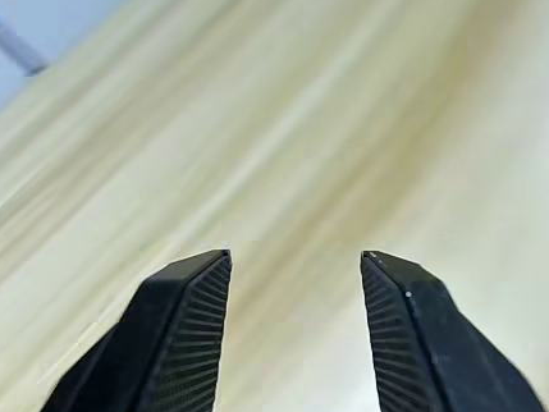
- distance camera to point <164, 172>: 0.369 meters.
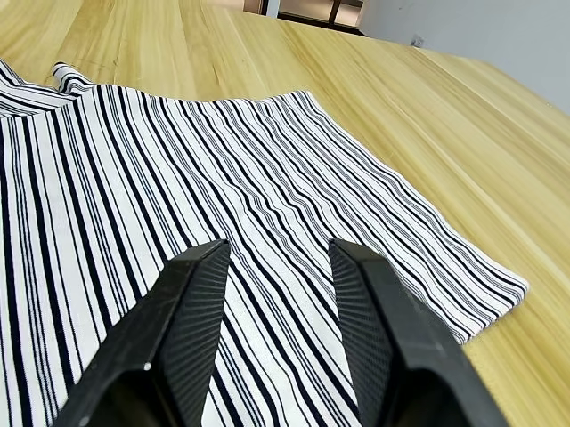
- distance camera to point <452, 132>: 0.410 meters.
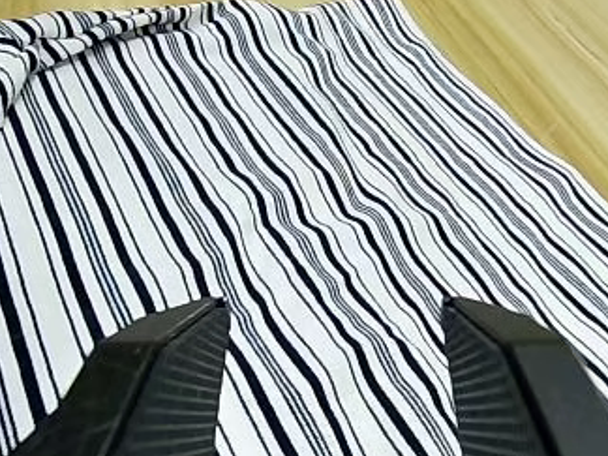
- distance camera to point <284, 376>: 0.183 meters.
